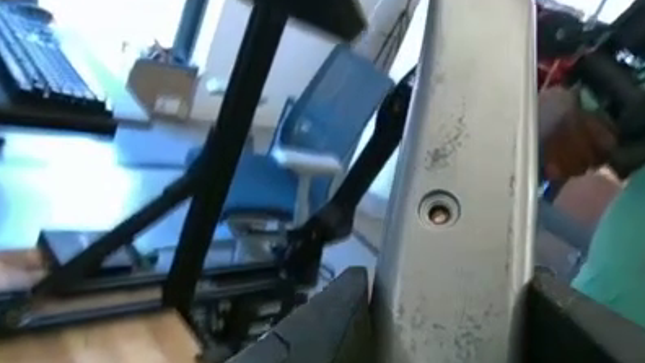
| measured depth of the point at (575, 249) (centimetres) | 222 |
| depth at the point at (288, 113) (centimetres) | 233 |
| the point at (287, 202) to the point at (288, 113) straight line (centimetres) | 59 |
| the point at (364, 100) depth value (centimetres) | 197 |
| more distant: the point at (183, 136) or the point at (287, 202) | point at (183, 136) |
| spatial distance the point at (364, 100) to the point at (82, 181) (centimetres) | 133 |
